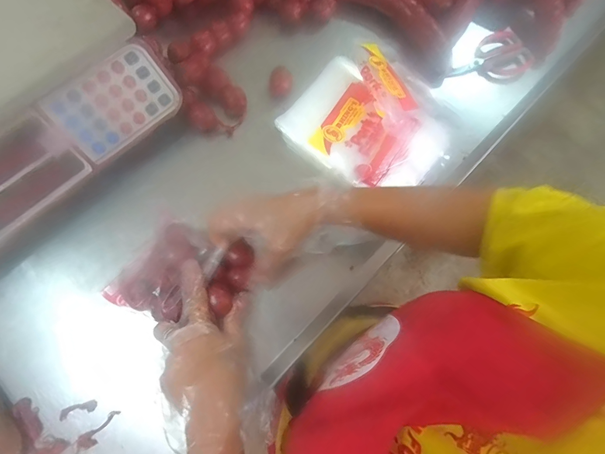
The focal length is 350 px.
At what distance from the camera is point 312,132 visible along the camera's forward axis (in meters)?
0.478

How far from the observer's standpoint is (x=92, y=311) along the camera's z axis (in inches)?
16.39

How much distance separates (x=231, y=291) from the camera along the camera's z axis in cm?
39.5

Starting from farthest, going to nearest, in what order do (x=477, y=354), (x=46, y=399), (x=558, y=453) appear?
(x=46, y=399), (x=477, y=354), (x=558, y=453)

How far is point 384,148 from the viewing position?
1.559 ft

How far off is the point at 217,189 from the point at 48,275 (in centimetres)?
22.2

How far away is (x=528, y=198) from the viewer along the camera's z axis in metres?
0.319

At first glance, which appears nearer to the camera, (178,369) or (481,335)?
(481,335)

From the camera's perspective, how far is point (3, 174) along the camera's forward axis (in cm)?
37.8

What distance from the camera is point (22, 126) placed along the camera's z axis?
0.368 m

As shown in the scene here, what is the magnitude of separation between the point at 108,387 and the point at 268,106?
402mm

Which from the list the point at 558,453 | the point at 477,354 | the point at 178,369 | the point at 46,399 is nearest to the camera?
the point at 558,453

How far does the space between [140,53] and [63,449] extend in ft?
1.436

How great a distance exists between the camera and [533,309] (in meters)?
0.224

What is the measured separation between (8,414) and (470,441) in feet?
1.453

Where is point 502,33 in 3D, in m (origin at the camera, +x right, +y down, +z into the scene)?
(0.333, -0.322, 0.585)

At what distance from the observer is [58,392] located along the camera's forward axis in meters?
0.383

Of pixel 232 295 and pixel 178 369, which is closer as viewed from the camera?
pixel 178 369

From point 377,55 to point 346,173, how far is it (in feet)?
0.623

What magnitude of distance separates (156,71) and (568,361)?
467 mm

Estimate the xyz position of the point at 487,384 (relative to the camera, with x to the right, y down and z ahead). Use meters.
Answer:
(0.107, 0.091, 0.203)

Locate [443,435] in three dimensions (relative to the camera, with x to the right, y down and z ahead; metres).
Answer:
(0.079, 0.117, 0.196)
